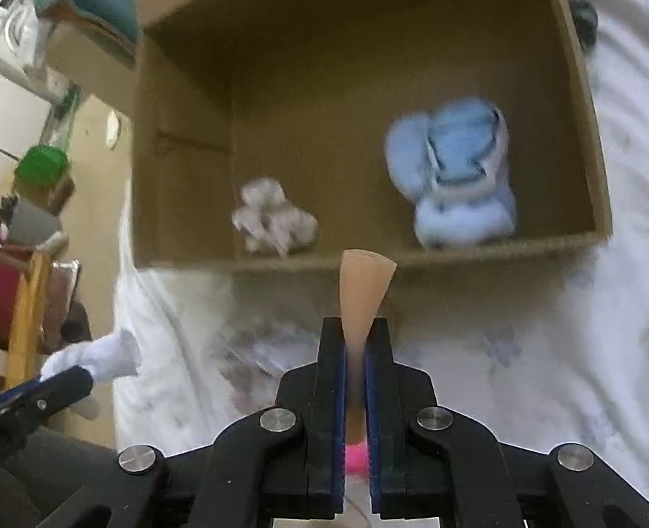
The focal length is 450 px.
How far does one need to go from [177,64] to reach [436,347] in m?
0.284

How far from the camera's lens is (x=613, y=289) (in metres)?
0.209

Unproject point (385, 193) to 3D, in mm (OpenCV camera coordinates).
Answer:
(41, -47, 297)

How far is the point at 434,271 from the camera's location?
273 mm

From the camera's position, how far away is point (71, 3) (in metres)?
0.497

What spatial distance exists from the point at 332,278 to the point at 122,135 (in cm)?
167.6

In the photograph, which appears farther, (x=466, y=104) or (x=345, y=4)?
(x=345, y=4)

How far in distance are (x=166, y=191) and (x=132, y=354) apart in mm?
126

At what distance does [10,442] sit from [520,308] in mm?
268

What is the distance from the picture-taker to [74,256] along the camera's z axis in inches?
63.00

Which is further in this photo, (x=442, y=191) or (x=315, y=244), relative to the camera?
(x=315, y=244)

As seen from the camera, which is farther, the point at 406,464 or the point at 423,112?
the point at 423,112

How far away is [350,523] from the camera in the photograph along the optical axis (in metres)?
0.247

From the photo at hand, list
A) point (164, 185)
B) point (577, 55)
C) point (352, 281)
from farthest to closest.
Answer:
point (164, 185) > point (577, 55) > point (352, 281)

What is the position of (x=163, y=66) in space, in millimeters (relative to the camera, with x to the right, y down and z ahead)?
(-128, -150, 308)

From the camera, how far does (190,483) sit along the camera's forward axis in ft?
0.225

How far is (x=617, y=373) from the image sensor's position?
19.2 centimetres

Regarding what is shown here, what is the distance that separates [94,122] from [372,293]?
7.428 ft

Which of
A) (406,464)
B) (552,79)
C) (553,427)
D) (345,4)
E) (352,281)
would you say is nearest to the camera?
(406,464)

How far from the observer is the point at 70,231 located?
1.689m

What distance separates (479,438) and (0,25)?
325.3 cm

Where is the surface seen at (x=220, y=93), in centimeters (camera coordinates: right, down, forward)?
(-9.2, -14.6, 36.2)

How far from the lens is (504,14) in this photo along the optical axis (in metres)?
0.245
